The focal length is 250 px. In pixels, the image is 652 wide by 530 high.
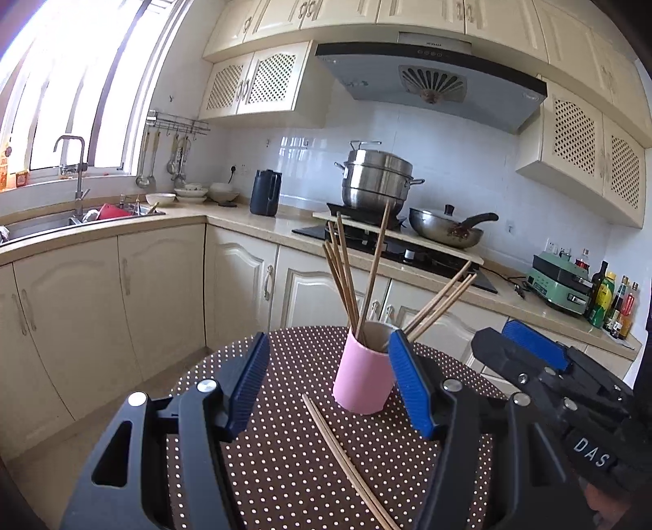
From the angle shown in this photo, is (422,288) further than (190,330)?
No

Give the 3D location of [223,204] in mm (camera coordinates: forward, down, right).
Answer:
(1341, -395, -615)

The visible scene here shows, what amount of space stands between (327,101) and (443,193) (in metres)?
0.830

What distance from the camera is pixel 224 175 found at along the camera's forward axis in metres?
1.623

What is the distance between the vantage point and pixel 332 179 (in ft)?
4.396

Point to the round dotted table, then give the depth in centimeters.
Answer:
(285, 448), 23.1 centimeters

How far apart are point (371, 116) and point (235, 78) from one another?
835 mm

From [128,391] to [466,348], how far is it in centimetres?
134.1

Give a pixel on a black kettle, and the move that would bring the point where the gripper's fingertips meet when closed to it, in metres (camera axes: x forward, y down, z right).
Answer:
(265,198), offset (1.023, -0.393, -0.303)

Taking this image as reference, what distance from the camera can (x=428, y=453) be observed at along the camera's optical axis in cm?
24.2

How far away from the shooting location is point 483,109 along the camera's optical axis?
791 millimetres

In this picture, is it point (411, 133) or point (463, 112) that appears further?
point (411, 133)

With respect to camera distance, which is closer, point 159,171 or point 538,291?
point 538,291

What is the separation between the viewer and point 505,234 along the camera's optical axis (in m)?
1.017

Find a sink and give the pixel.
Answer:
(49, 222)

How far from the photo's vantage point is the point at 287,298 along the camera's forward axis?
2.997ft

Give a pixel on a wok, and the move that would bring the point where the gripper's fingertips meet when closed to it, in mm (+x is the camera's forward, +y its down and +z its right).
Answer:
[448, 230], offset (645, -178, 410)

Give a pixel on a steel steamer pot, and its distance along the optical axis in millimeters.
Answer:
[376,179], 882 millimeters

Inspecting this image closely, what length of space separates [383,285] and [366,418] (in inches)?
19.53

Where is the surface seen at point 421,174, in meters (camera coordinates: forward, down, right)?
(1.134, -0.492, 0.471)

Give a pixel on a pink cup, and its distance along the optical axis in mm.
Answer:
(361, 381), 285 mm

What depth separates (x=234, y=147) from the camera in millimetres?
1530

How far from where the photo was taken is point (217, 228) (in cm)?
97.5
